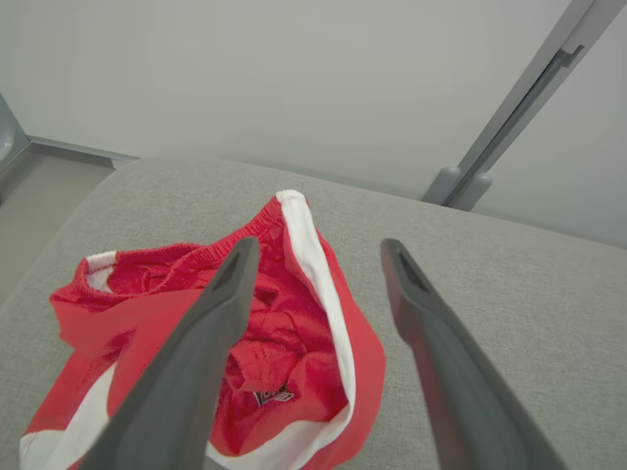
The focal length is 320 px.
the depth at the crumpled red shorts located at <307, 353> in centimeters? Round it. Return JSON.
Answer:
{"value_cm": 20}
Estimate depth: the point at <611, 211>. Report lengths in centimeters. Round it. Return JSON.
Answer:
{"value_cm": 66}
Looking at this photo, what's the depth of the point at <278, 28> in centimeters? Round it. Return JSON.
Answer:
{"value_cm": 49}
Range to the point at <144, 94> in centimeters? Round it. Return JSON.
Answer:
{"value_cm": 63}
For this image, determine the depth of the point at <394, 91>. Report lengths in centimeters. Round it. Return JSON.
Answer:
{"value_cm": 53}
I'd like the distance from the camera to the point at <27, 328>. Report lengths in centimeters. Round it. Return JSON.
Answer:
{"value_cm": 25}
